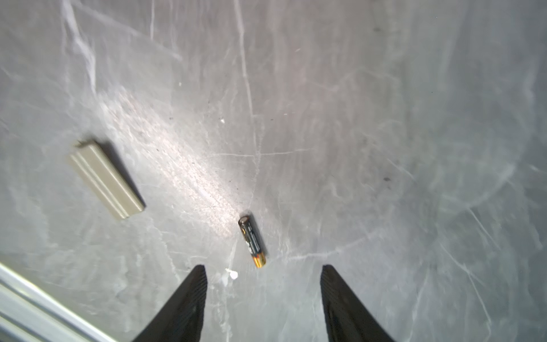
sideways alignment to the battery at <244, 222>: left 1.7 centimeters
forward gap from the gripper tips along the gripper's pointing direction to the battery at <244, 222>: 6.2 centimeters
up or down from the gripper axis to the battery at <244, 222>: down
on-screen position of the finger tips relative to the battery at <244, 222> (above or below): below
